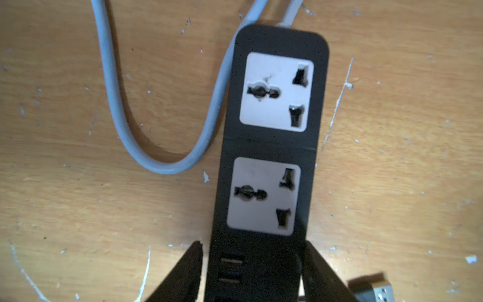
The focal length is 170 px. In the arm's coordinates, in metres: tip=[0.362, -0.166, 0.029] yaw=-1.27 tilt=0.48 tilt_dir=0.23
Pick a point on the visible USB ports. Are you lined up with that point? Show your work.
Visible USB ports: pixel (232, 260)
Going straight down, the gripper lands at: (247, 248)
Offset right in the picture ≈ -0.009 m
Offset up in the picture ≈ 0.002 m
Picture right, in the arm's axes = (cos(yaw), sin(yaw)) = (cos(-1.27), sin(-1.27)) = (0.296, -0.955)
Picture up, in the arm's axes = (-sin(yaw), cos(yaw)) = (0.955, 0.296)
Move = offset right * picture right + offset up * picture up = -0.009 * (0.296, -0.955) + 0.002 * (0.955, 0.296) = (-0.001, 0.009) m
New position = tip + move = (0.362, -0.166) + (-0.001, 0.009) = (0.361, -0.157) m
Length of the move = sqrt((-0.001)^2 + 0.009^2) = 0.009 m
Lined up (within 0.02 m)? 0.009 < 0.02, so yes
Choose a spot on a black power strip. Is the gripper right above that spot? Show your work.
Black power strip: pixel (272, 146)
Going straight down, the gripper lands at: (247, 248)
Offset right in the picture ≈ 0.011 m
Offset up in the picture ≈ 0.054 m
Picture right, in the arm's axes = (cos(yaw), sin(yaw)) = (cos(-1.27), sin(-1.27)) = (0.296, -0.955)
Picture up, in the arm's axes = (-sin(yaw), cos(yaw)) = (0.955, 0.296)
Move = offset right * picture right + offset up * picture up = 0.011 * (0.296, -0.955) + 0.054 * (0.955, 0.296) = (0.055, 0.005) m
New position = tip + move = (0.362, -0.166) + (0.055, 0.005) = (0.417, -0.161) m
Length of the move = sqrt(0.055^2 + 0.005^2) = 0.055 m
Lined up (within 0.02 m)? 0.055 >= 0.02, so no
